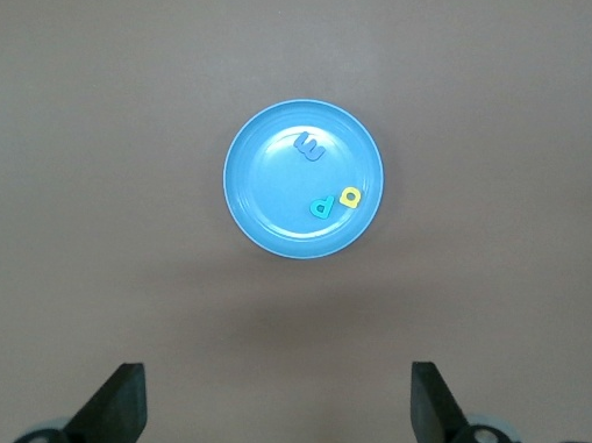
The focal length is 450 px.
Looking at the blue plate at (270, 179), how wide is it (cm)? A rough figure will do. 20
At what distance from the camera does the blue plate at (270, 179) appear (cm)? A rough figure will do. 58
